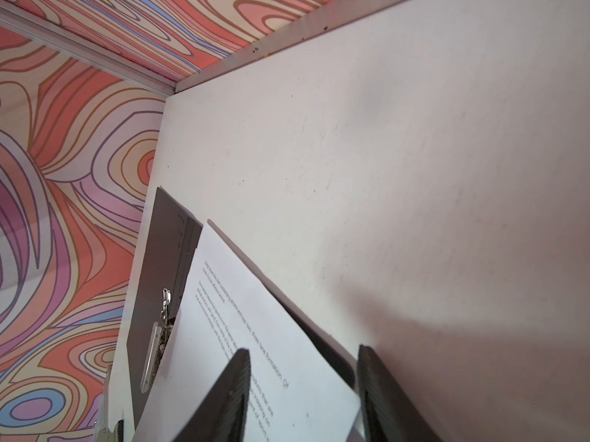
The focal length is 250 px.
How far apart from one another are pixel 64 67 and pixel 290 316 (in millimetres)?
693

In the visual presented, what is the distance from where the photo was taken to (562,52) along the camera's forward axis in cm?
6.4

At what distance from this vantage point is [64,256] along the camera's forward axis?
1.965ft

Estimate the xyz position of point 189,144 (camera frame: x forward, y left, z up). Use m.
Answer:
(0.353, 0.148, 0.100)

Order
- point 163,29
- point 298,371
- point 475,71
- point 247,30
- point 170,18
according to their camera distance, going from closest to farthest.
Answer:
1. point 475,71
2. point 298,371
3. point 247,30
4. point 170,18
5. point 163,29

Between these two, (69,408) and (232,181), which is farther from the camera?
(69,408)

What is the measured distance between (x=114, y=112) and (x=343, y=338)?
2.296 ft

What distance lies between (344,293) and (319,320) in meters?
0.02

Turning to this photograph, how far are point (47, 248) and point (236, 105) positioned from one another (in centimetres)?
63.0

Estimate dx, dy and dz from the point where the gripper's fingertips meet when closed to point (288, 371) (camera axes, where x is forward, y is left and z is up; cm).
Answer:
(3.5, 0.5, -2.3)

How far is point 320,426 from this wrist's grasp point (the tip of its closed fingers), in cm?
3.8

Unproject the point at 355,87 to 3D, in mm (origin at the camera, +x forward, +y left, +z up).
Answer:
(122, -30, 62)

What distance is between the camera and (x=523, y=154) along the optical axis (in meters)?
0.07

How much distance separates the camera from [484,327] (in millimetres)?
69

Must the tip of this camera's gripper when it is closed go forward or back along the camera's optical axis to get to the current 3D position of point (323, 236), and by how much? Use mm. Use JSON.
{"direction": "forward", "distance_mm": 29}

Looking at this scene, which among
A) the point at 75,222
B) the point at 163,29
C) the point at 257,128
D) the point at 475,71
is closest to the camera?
the point at 475,71

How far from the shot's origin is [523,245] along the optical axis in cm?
6.5

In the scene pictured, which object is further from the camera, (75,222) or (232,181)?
(75,222)

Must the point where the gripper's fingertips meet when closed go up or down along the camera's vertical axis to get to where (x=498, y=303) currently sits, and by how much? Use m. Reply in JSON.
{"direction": "up", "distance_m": 0.029}

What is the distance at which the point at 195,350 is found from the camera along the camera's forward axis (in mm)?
227

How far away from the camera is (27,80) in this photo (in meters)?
0.49

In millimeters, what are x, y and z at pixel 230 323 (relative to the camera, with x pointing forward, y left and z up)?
(184, 47, -71)

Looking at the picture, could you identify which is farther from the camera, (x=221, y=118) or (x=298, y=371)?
(x=221, y=118)

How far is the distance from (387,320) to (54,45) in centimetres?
73.4

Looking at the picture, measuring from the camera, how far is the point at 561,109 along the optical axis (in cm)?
6.3

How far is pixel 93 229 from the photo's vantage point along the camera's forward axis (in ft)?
2.02
